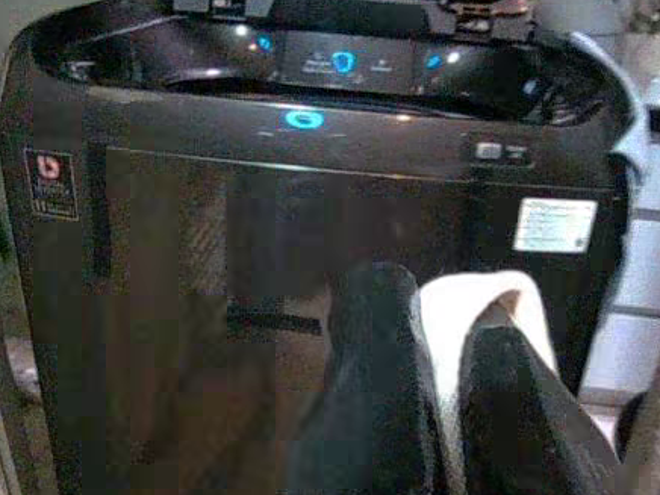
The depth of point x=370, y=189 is 0.44m.
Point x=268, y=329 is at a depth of 0.49m.
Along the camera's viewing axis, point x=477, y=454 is 0.06m out.
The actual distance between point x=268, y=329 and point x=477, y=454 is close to 0.43m.
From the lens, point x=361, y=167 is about 0.44m away.
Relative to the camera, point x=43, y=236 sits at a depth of 0.50m.
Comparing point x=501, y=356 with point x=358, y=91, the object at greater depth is point x=358, y=91.
